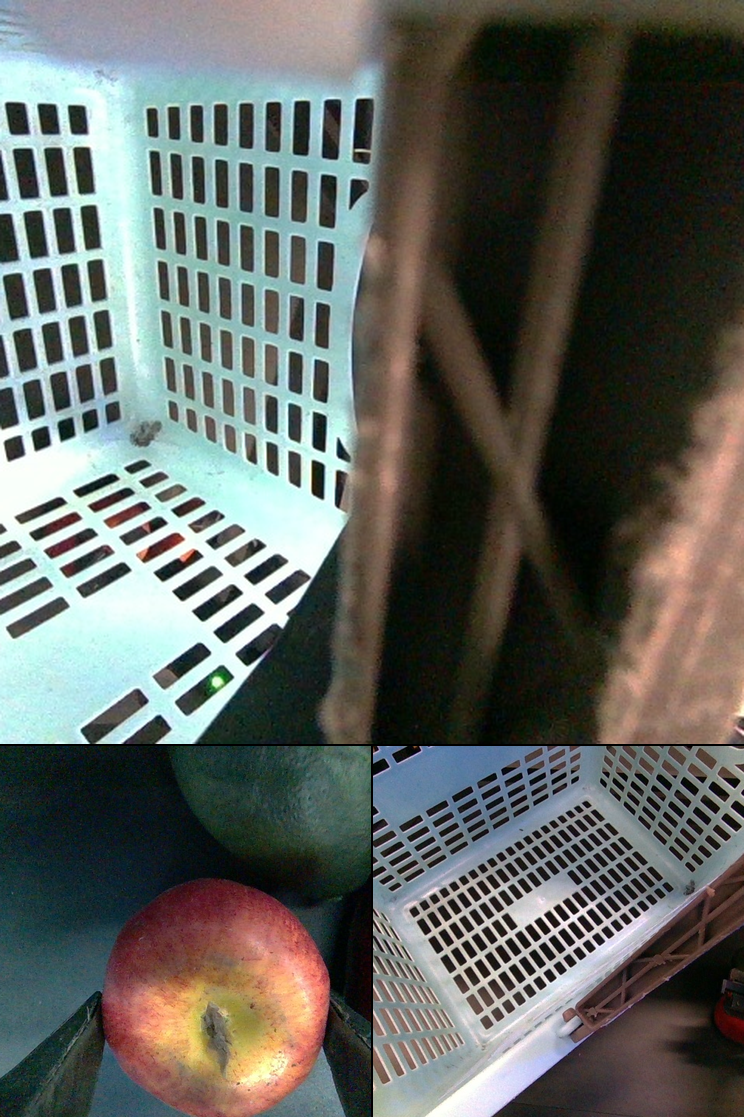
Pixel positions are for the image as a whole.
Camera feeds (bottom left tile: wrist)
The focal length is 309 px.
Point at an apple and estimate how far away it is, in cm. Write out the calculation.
Position in the image: (211, 992)
Endpoints: (105, 983), (326, 1015)
Span in pixels = √((326 - 105)² + (1015 - 983)²) = 223 px
True span ≈ 5.9 cm
Depth = focal length × true span / span in pixels = 309 × 5.9 / 223 = 8.2 cm
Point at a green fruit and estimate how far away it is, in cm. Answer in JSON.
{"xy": [281, 815], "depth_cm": 8.3}
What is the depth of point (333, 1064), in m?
0.09
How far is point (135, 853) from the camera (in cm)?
13.2
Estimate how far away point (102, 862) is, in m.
0.13
